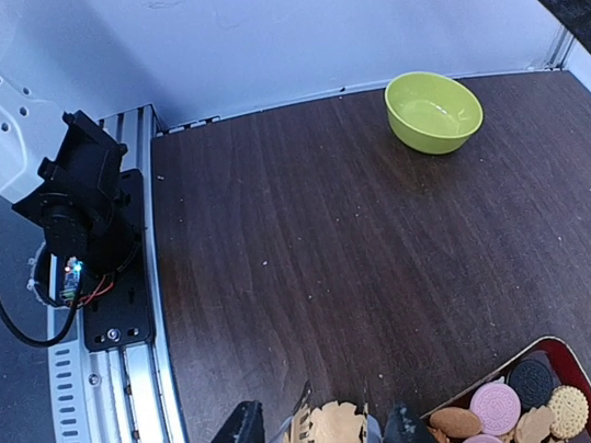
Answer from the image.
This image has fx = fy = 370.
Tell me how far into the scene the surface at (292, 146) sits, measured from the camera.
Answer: It's roughly 16.3 inches from the lens.
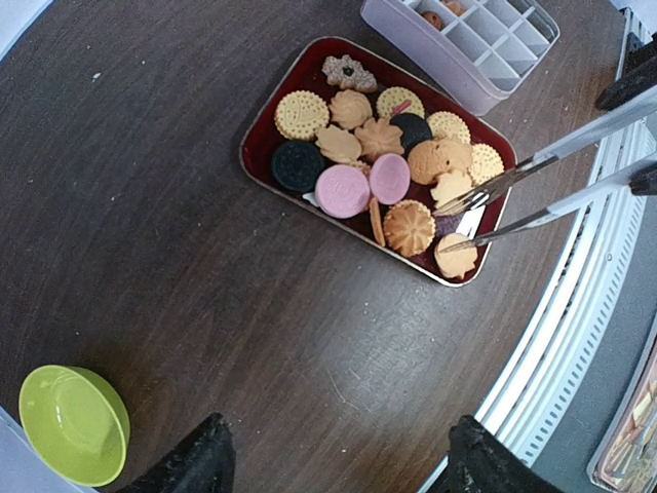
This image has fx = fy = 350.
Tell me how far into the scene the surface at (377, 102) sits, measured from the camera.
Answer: It's roughly 12.1 inches from the lens.
